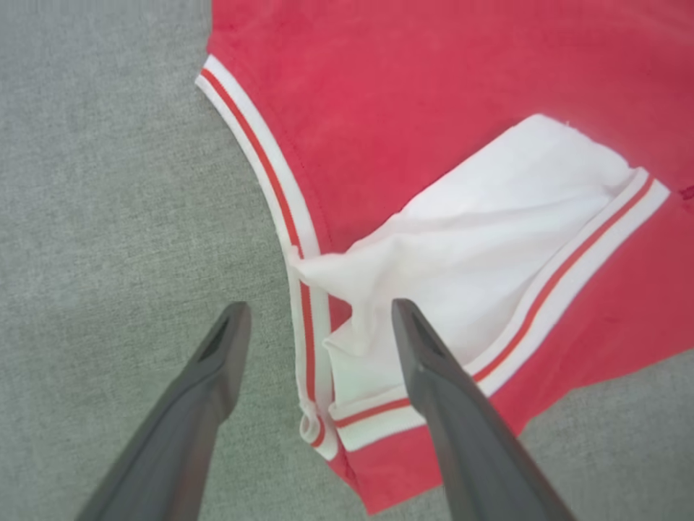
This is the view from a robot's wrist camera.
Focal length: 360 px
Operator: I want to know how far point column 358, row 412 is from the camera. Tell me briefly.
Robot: The z-distance from the camera to point column 358, row 412 is 135 millimeters.
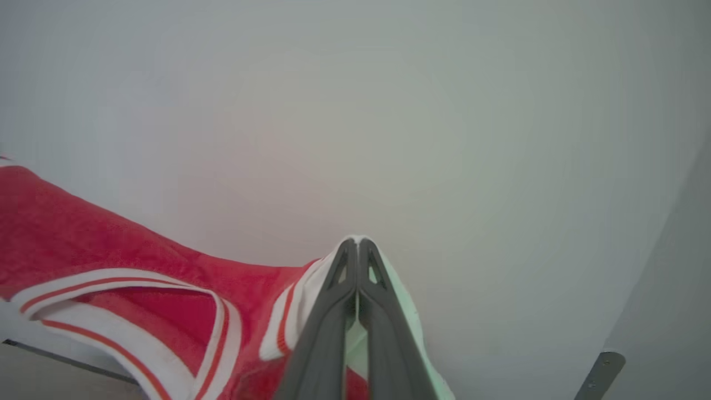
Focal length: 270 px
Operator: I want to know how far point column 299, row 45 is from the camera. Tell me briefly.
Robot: The z-distance from the camera to point column 299, row 45 is 264 millimeters.
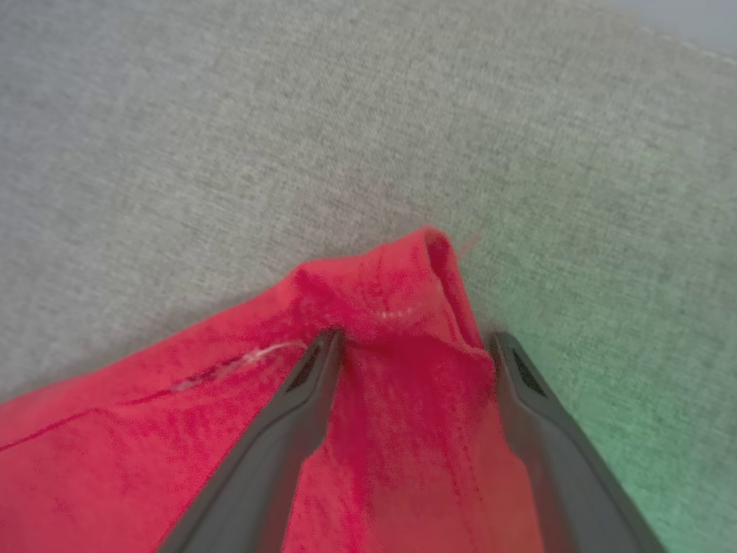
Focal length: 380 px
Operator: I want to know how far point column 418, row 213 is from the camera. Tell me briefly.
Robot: The z-distance from the camera to point column 418, row 213 is 113 millimeters.
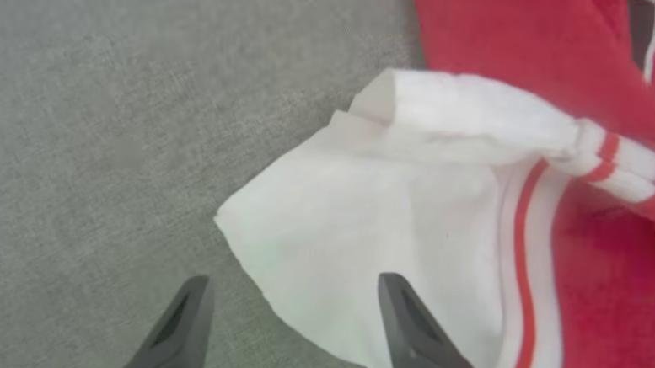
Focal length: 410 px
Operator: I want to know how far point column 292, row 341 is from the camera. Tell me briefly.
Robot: The z-distance from the camera to point column 292, row 341 is 154 millimeters.
